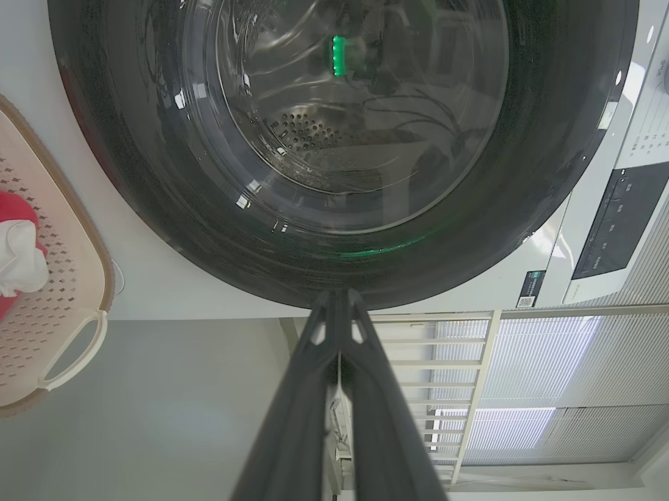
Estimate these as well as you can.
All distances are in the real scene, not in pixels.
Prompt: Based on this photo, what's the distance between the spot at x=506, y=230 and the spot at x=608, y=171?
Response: I get 146 millimeters.

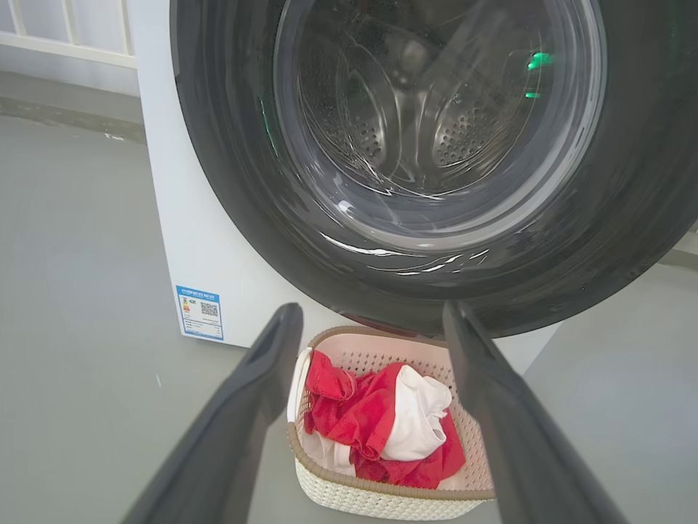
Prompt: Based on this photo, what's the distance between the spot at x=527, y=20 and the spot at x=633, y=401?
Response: I get 799 millimeters.

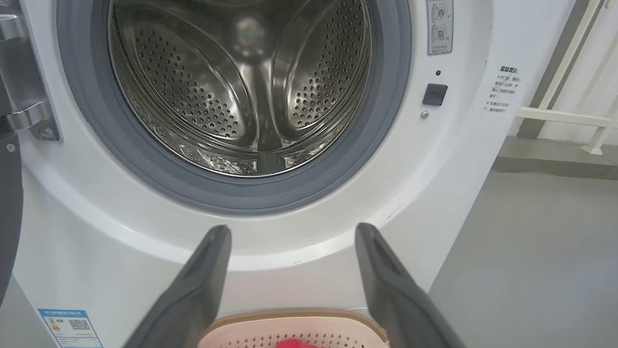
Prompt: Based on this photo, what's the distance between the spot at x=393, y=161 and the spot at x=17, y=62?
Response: I get 397 millimeters.

